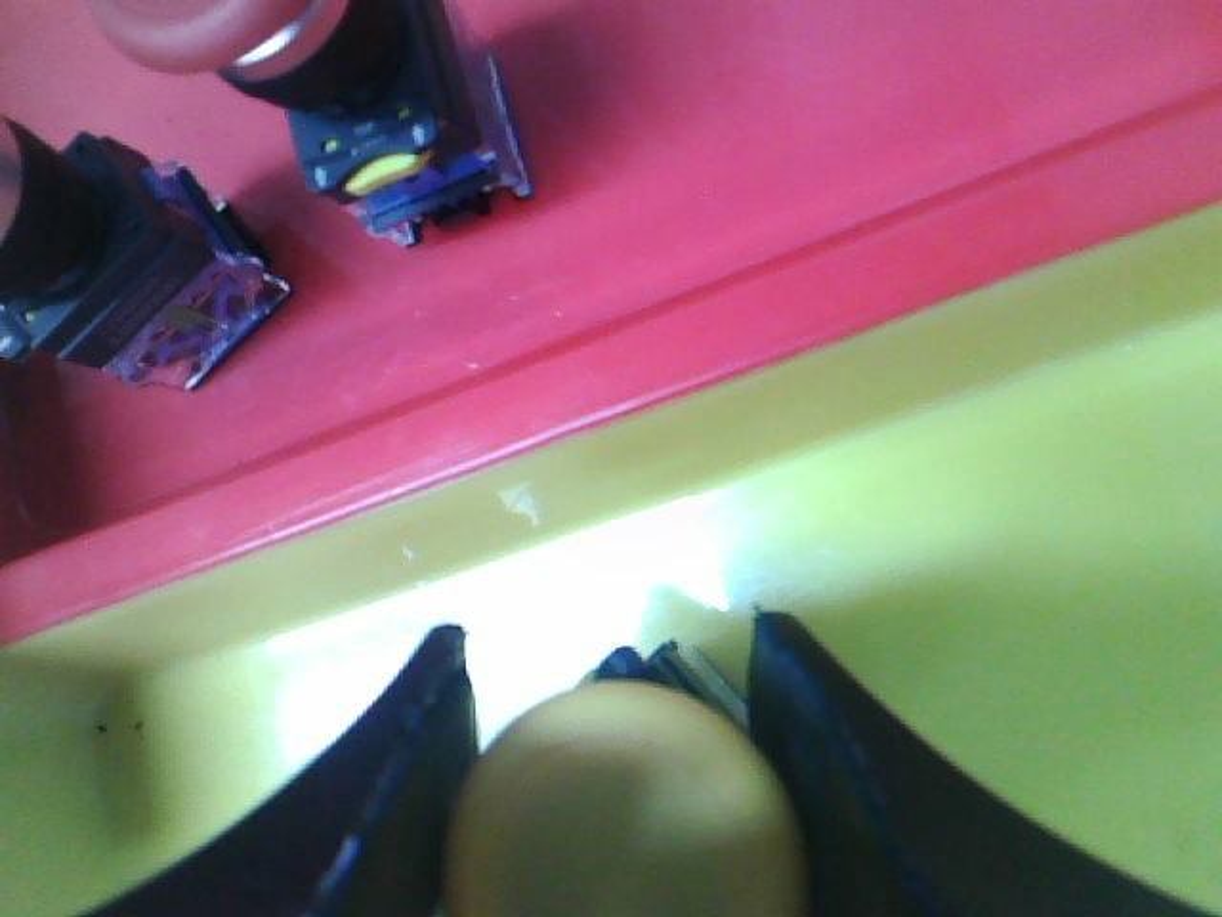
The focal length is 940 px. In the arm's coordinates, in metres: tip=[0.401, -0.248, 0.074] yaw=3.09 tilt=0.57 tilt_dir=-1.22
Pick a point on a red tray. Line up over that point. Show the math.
Red tray: pixel (770, 176)
Going straight down, the gripper lands at: (628, 694)
Gap right in the image ≈ 0.016 m
Gap up in the image ≈ 0.088 m
Image right, in the arm's axes = (cos(yaw), sin(yaw)) = (cos(3.09), sin(3.09)) = (-0.999, 0.052)
Image up, in the arm's axes = (-sin(yaw), cos(yaw)) = (-0.052, -0.999)
Move = gap right × image right + gap up × image up = 0.016 × (-0.999, 0.052) + 0.088 × (-0.052, -0.999) = (-0.021, -0.087) m
Target = tip + move = (0.401, -0.248) + (-0.021, -0.087) = (0.380, -0.335) m
Distance to move = √((-0.021)² + (-0.087)²) = 0.089 m
Already lined up (within 0.02 m)? 0.089 ≥ 0.02, so no
